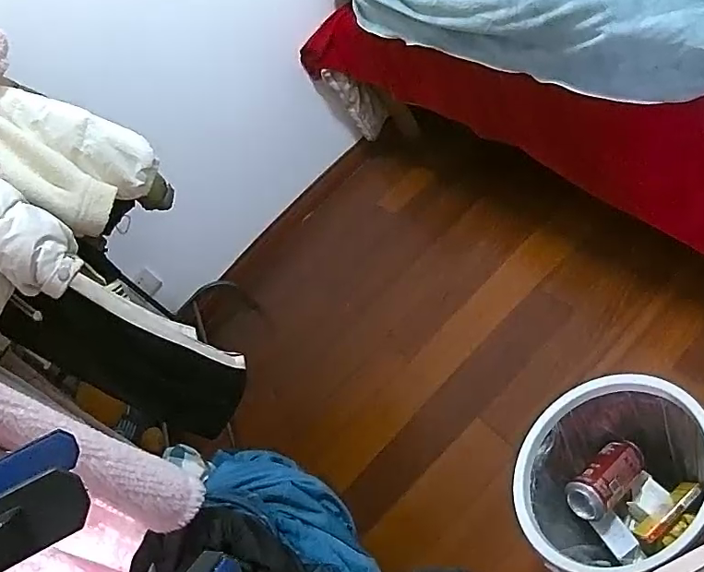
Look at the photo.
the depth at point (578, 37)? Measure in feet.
2.5 feet.
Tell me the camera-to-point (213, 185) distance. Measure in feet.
6.0 feet.
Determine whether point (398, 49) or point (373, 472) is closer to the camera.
Point (373, 472).
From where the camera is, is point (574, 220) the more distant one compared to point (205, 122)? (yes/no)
No.
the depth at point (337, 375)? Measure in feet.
4.4 feet.
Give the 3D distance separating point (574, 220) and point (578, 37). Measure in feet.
1.8 feet.
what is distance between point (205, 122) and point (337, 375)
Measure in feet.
3.1 feet.
